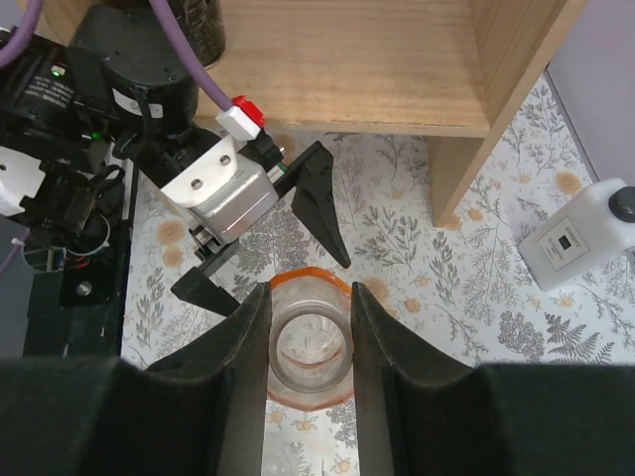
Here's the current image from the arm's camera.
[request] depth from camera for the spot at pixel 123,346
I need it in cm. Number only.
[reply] 50.0
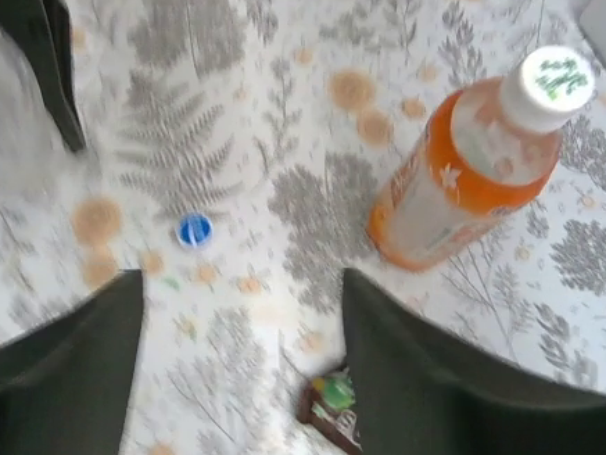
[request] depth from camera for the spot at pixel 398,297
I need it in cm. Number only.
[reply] 41.9
